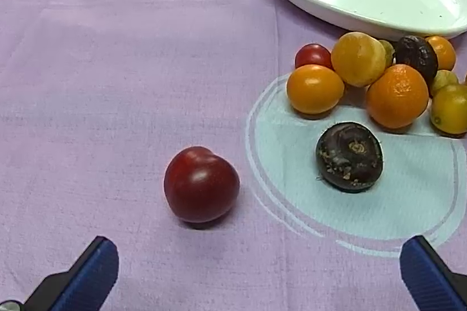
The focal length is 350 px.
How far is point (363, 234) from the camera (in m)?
0.180
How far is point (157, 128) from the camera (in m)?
0.225
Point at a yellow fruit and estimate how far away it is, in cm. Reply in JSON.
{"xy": [357, 55], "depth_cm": 21.9}
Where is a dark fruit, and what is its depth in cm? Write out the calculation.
Position in the image: (347, 151)
Edges: (340, 123), (358, 191)
Apparent span = √((358 - 340)² + (191 - 123)²) = 70 px
Actual span ≈ 4.2 cm
Depth = focal length · actual span / apparent span = 350 · 4.2 / 70 = 21.0 cm
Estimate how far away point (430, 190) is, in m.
0.200
